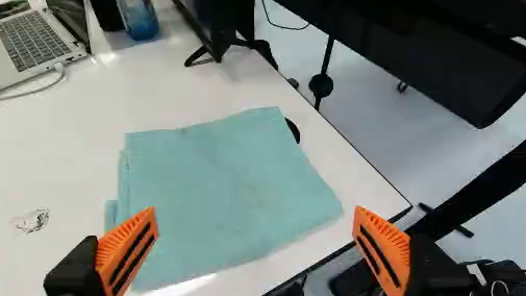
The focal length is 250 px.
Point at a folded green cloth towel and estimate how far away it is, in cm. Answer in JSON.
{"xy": [221, 190], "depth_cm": 31.5}
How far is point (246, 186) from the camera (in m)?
0.318
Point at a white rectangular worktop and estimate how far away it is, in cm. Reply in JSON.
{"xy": [33, 148], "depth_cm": 36.7}
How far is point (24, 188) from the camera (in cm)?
32.6
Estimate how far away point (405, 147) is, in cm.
138.6
